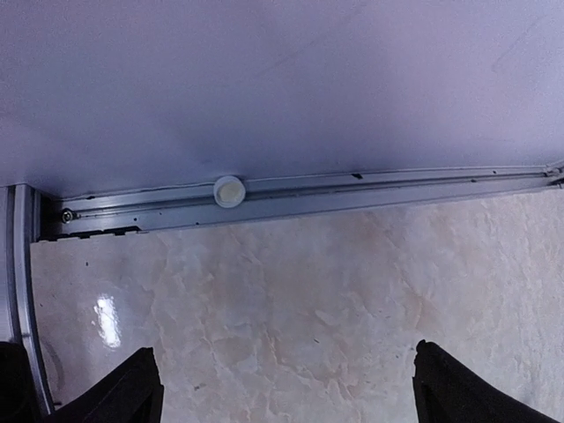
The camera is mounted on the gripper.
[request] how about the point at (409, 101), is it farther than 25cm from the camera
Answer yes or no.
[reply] No
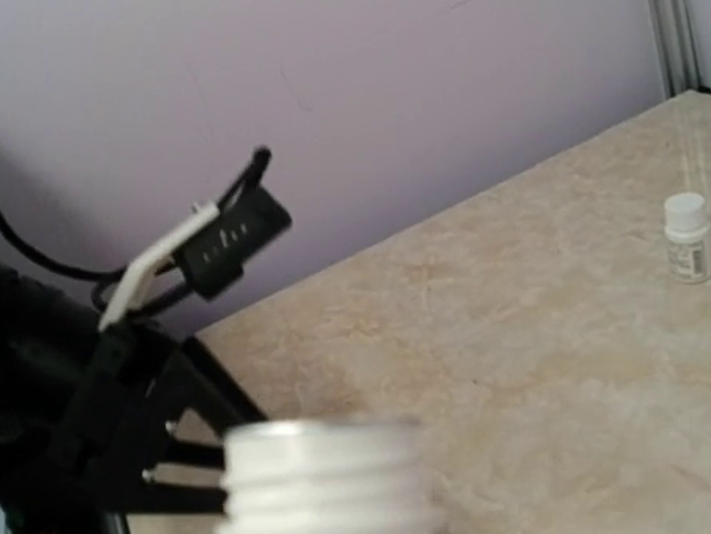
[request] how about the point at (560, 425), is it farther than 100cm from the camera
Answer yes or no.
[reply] No
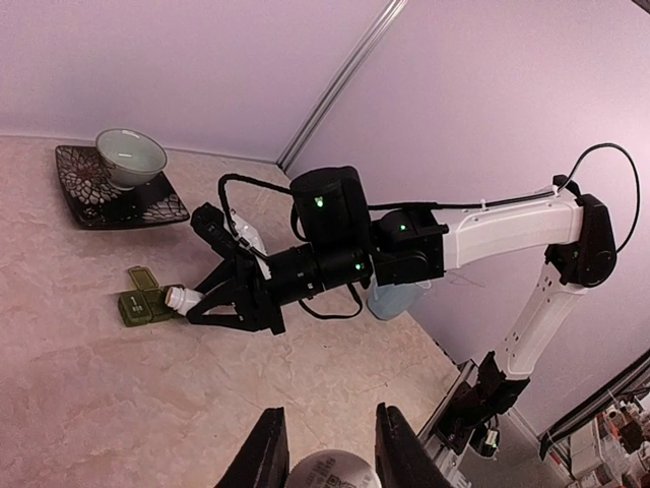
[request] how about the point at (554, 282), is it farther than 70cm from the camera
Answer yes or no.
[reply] No
